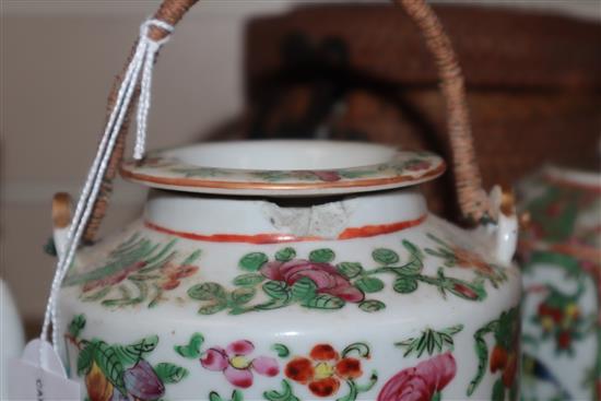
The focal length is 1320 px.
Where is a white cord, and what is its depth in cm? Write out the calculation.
Pixel: (105, 154)
Opposite edges: (43, 338), (157, 20)
Size in the image = sqrt((157 - 43)**2 + (338 - 20)**2) = 338 px
Real size ~ 8.7 cm
Depth = focal length * real size / size in the image = 1320 * 8.7 / 338 = 34.0 cm
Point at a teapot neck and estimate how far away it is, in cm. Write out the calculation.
Pixel: (282, 216)
Opposite edges: (144, 219), (426, 214)
Size in the image = sqrt((426 - 144)**2 + (219 - 214)**2) = 282 px
Real size ~ 7.0 cm
Depth = focal length * real size / size in the image = 1320 * 7.0 / 282 = 32.8 cm
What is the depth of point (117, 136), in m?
0.347
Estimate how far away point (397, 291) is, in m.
0.316
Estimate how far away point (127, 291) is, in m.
0.321
